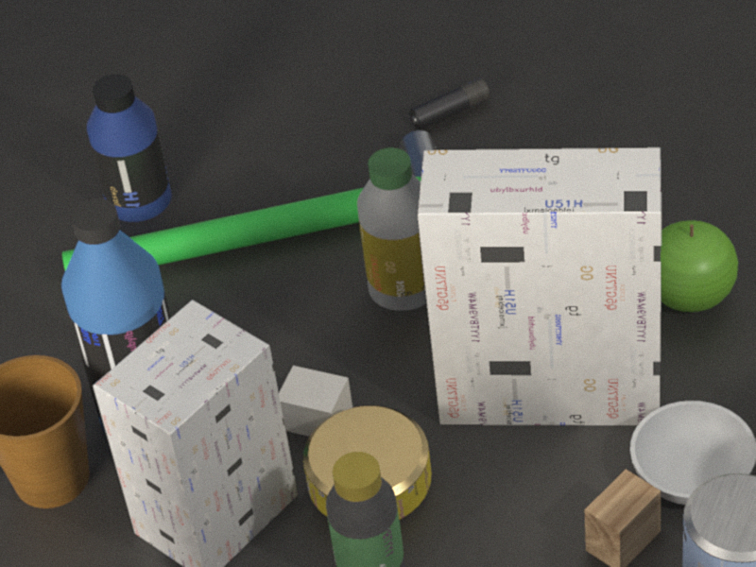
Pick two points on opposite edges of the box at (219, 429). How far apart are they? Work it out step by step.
Real span ≈ 11.3 cm
Opposite edges: (115, 459), (282, 412)
Span in pixels = √((282 − 115)² + (459 − 412)²) = 173 px
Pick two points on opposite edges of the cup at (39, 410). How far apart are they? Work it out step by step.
Real span ≈ 10.7 cm
Opposite edges: (34, 355), (48, 507)
Span in pixels = √((48 − 34)² + (507 − 355)²) = 153 px
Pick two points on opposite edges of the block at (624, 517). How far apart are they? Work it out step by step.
Real span ≈ 6.2 cm
Opposite edges: (590, 553), (654, 487)
Span in pixels = √((654 − 590)² + (553 − 487)²) = 92 px
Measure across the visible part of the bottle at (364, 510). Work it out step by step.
Real span ≈ 4.4 cm
Opposite edges: (328, 516), (397, 506)
Span in pixels = √((397 − 328)² + (516 − 506)²) = 70 px
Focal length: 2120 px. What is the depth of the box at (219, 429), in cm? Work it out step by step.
Depth = focal length × real span ÷ span in pixels = 2120 × 11.3 ÷ 173 = 138.5 cm
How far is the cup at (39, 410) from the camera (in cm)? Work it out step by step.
Depth = focal length × real span ÷ span in pixels = 2120 × 10.7 ÷ 153 = 148.3 cm
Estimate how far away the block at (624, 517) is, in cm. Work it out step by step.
Depth = focal length × real span ÷ span in pixels = 2120 × 6.2 ÷ 92 = 142.9 cm
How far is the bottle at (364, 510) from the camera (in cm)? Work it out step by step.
Depth = focal length × real span ÷ span in pixels = 2120 × 4.4 ÷ 70 = 133.3 cm
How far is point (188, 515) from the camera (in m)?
1.361
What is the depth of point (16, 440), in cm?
139.8
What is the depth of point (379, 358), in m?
1.536
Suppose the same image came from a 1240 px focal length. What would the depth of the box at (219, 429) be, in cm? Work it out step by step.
Depth = focal length × real span ÷ span in pixels = 1240 × 11.3 ÷ 173 = 81.0 cm
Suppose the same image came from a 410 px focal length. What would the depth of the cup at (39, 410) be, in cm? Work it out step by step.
Depth = focal length × real span ÷ span in pixels = 410 × 10.7 ÷ 153 = 28.7 cm
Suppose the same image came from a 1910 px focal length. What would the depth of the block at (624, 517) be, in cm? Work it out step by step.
Depth = focal length × real span ÷ span in pixels = 1910 × 6.2 ÷ 92 = 128.7 cm
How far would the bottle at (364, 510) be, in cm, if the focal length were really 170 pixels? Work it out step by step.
Depth = focal length × real span ÷ span in pixels = 170 × 4.4 ÷ 70 = 10.7 cm
